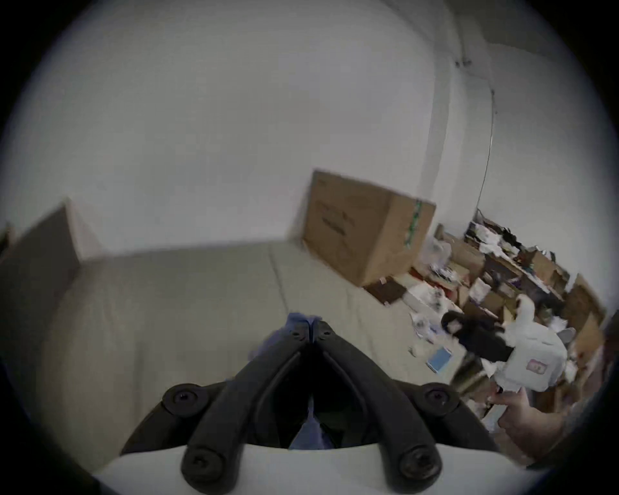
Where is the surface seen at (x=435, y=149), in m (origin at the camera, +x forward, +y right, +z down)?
(1.563, 1.423, -1.118)

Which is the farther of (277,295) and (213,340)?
(277,295)

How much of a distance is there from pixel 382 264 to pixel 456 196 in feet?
7.417

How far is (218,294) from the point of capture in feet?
2.087

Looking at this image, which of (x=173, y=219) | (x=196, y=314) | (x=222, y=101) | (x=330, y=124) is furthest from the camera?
(x=330, y=124)

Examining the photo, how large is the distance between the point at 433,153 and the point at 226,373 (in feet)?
8.095

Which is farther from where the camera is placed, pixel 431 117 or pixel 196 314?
pixel 431 117

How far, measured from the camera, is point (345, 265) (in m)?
0.931

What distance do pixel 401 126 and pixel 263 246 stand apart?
5.126 feet

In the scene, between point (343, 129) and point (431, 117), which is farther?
point (431, 117)

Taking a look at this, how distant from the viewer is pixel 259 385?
0.175 ft

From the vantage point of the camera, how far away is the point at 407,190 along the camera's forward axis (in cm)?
176.3

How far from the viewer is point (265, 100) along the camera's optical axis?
2.432 ft

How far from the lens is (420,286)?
0.862 meters

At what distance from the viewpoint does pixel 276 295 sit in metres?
0.706

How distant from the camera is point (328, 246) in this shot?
1039 mm

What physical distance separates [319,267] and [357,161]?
855mm

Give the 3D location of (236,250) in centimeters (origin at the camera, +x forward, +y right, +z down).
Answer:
(95.4, -39.9, 1.3)

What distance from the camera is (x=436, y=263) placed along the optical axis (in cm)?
113.9

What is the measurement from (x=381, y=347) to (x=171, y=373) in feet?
2.153

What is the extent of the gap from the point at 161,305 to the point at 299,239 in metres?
0.920

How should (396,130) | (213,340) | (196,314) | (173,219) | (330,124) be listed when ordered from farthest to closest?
(396,130), (330,124), (173,219), (196,314), (213,340)

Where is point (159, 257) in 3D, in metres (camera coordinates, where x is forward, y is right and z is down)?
(0.729, -0.766, 0.044)
